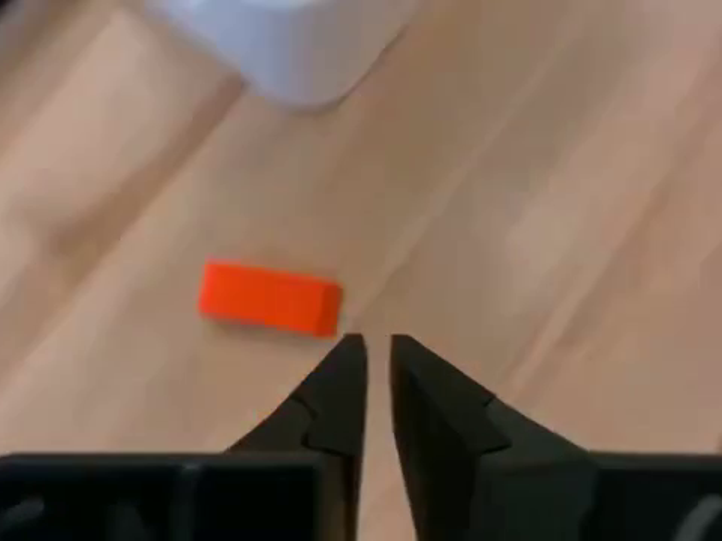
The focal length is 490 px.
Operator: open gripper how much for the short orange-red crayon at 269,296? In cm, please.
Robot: I'd say 2.2 cm.
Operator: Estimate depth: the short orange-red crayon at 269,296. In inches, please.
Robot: Depth: 7.1 in.
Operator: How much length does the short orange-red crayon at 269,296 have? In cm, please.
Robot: 5.3 cm end to end.
